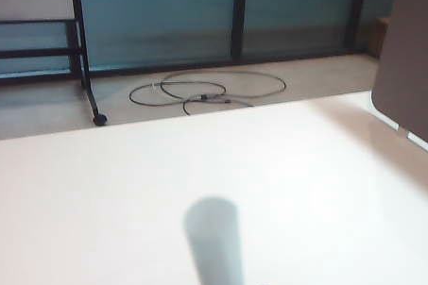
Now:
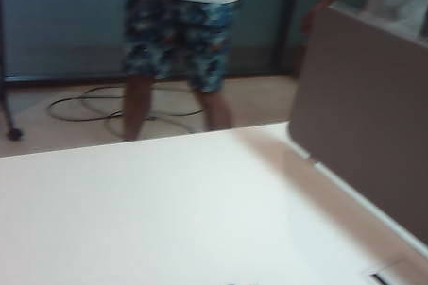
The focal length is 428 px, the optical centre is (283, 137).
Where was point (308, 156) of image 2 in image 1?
[398, 126]
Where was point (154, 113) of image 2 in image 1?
[230, 96]
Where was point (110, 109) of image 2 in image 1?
[187, 94]
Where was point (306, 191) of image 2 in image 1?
[400, 164]
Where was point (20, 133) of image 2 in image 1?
[104, 119]
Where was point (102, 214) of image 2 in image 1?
[171, 190]
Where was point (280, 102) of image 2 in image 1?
[355, 80]
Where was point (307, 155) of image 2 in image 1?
[397, 125]
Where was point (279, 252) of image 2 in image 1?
[372, 235]
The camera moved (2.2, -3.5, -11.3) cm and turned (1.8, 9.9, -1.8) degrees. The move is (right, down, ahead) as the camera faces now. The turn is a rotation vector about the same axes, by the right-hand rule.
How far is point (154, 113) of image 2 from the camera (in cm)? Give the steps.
Match in image 1: (230, 96)
Lens distortion: small
Without the rotation = (230, 96) rotated by (-1.8, -9.9, 1.8) degrees = (154, 105)
Shift in y = 105 - 113 = -8 px, too small to triangulate
Depth by eye ≈ 261.1 cm
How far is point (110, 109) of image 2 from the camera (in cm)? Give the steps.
Match in image 1: (187, 94)
Lens distortion: small
Without the rotation = (187, 94) rotated by (-1.8, -9.9, 1.8) degrees = (107, 101)
Shift in y = 101 - 109 = -8 px, too small to triangulate
Depth by eye ≈ 252.3 cm
